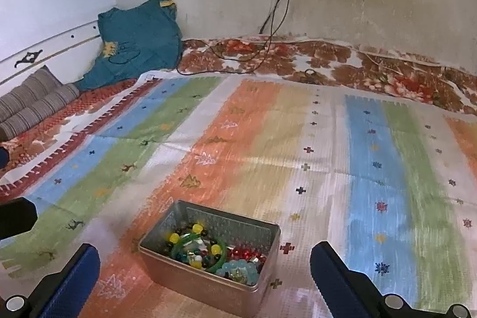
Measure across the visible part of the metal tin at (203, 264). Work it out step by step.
Real span ≈ 11.1 cm
Edges: (192, 298), (222, 211)
Span in the image = √((222 - 192)² + (298 - 211)²) = 92 px
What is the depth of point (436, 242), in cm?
29.3
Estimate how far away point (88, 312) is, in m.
0.27
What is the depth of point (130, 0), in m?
1.17
